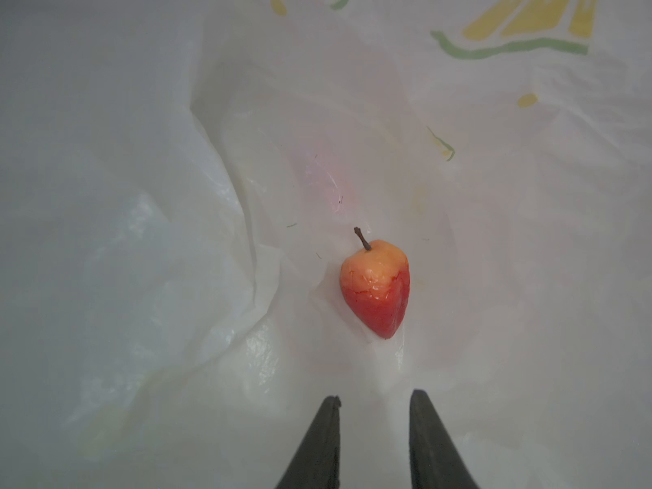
Question: Less than 3.3 cm between the lens and pixel (x=323, y=434)?
Answer: no

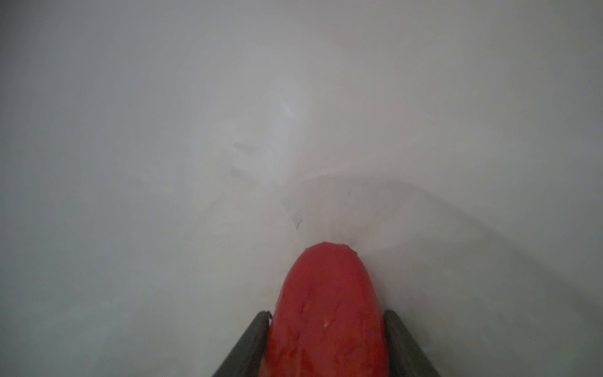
Question: Less than 10 cm between the lens and pixel (x=479, y=255)?
Answer: yes

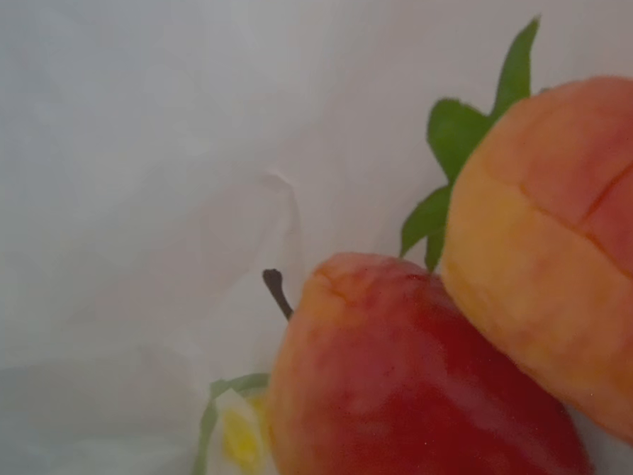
Question: Less than 3.4 cm between the lens and pixel (x=551, y=241)?
Answer: no

